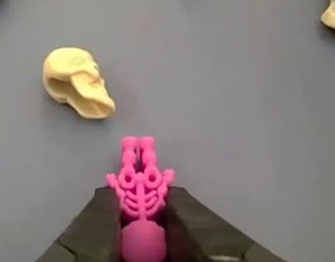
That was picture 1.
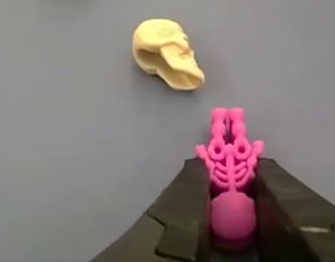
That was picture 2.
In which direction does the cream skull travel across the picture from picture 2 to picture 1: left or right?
left
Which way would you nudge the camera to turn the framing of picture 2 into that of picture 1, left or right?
right
